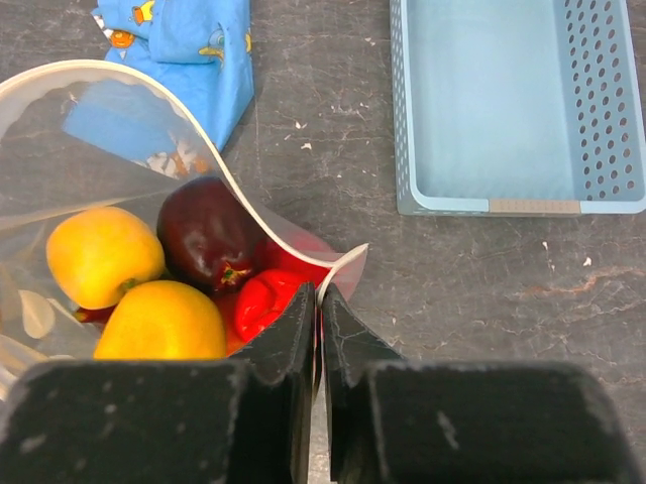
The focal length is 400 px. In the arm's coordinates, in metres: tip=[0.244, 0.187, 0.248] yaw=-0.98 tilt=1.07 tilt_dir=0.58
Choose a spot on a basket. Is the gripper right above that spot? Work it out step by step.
Basket: at (517, 93)
Where the gripper would land: (313, 304)
Offset right in the picture ≈ 0.224 m
Offset up in the picture ≈ 0.229 m
Picture right, in the arm's axes = (cos(yaw), sin(yaw)) = (cos(-0.98), sin(-0.98)) = (0.557, -0.830)
Picture up, in the arm's axes = (-sin(yaw), cos(yaw)) = (0.830, 0.557)
Move = offset right × picture right + offset up × picture up = 0.224 × (0.557, -0.830) + 0.229 × (0.830, 0.557) = (0.315, -0.058) m
New position = tip + move = (0.244, 0.187) + (0.315, -0.058) = (0.559, 0.129) m
Length of the move = √(0.315² + (-0.058)²) = 0.320 m
Lined up (within 0.02 m)? 0.320 ≥ 0.02, so no
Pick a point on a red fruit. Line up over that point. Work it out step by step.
Red fruit: at (207, 232)
Where the gripper would land: (313, 304)
Offset right in the picture ≈ -0.063 m
Offset up in the picture ≈ 0.037 m
Picture right, in the arm's axes = (cos(yaw), sin(yaw)) = (cos(-0.98), sin(-0.98)) = (0.557, -0.830)
Picture up, in the arm's axes = (-sin(yaw), cos(yaw)) = (0.830, 0.557)
Move = offset right × picture right + offset up × picture up = -0.063 × (0.557, -0.830) + 0.037 × (0.830, 0.557) = (-0.004, 0.073) m
New position = tip + move = (0.244, 0.187) + (-0.004, 0.073) = (0.240, 0.260) m
Length of the move = √((-0.004)² + 0.073²) = 0.073 m
Already lined up (within 0.02 m)? 0.073 ≥ 0.02, so no
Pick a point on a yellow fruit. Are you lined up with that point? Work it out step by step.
Yellow fruit: at (104, 251)
Where the gripper would land: (313, 304)
Offset right in the picture ≈ -0.111 m
Offset up in the picture ≈ 0.023 m
Picture right, in the arm's axes = (cos(yaw), sin(yaw)) = (cos(-0.98), sin(-0.98)) = (0.557, -0.830)
Picture up, in the arm's axes = (-sin(yaw), cos(yaw)) = (0.830, 0.557)
Move = offset right × picture right + offset up × picture up = -0.111 × (0.557, -0.830) + 0.023 × (0.830, 0.557) = (-0.043, 0.105) m
New position = tip + move = (0.244, 0.187) + (-0.043, 0.105) = (0.201, 0.292) m
Length of the move = √((-0.043)² + 0.105²) = 0.113 m
Lined up (within 0.02 m)? 0.113 ≥ 0.02, so no
